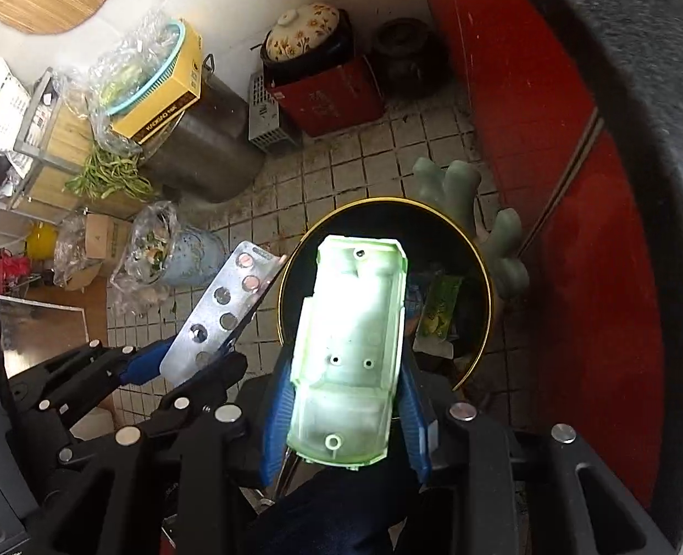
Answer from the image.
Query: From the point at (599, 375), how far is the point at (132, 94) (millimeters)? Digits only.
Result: 963
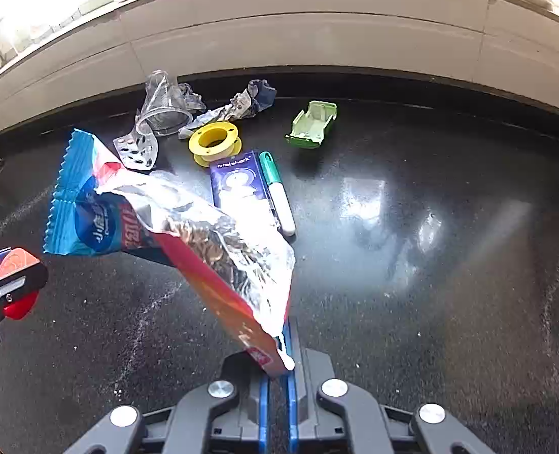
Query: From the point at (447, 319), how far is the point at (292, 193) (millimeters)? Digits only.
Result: 175
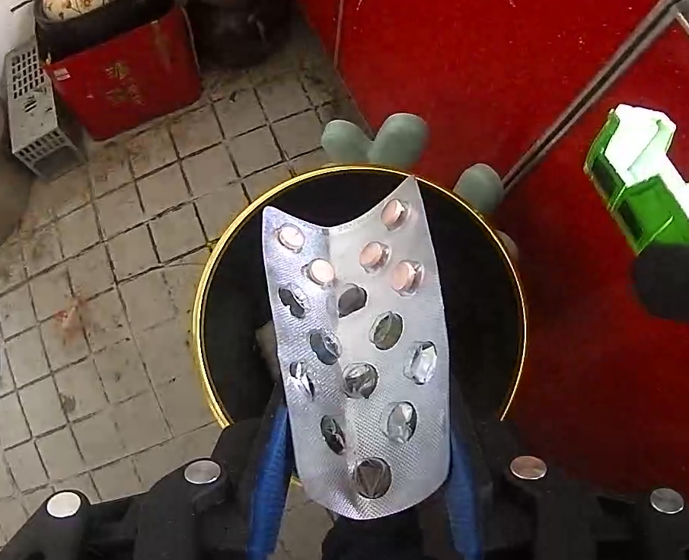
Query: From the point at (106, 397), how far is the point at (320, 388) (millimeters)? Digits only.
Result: 799
